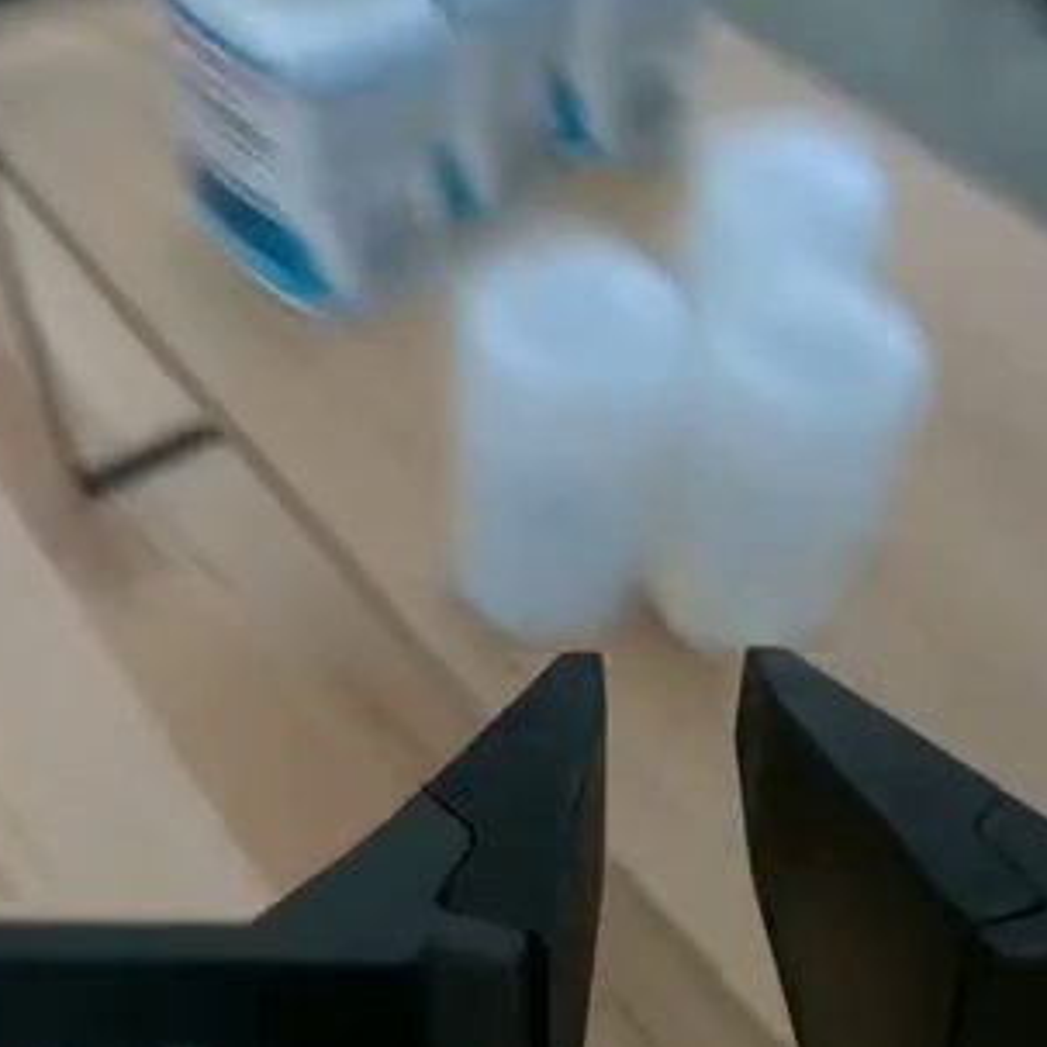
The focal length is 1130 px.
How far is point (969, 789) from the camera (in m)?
0.075
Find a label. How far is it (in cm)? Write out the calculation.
Location: (316, 188)
Edges: (187, 162), (432, 156)
Apparent span = sqrt((432 - 187)^2 + (162 - 156)^2) = 245 px
True span ≈ 4.9 cm
Depth = focal length * true span / apparent span = 1130 * 4.9 / 245 = 22.6 cm
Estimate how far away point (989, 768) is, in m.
0.183
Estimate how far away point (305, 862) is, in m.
0.313
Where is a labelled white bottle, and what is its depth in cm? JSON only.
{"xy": [813, 361], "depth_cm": 16.0}
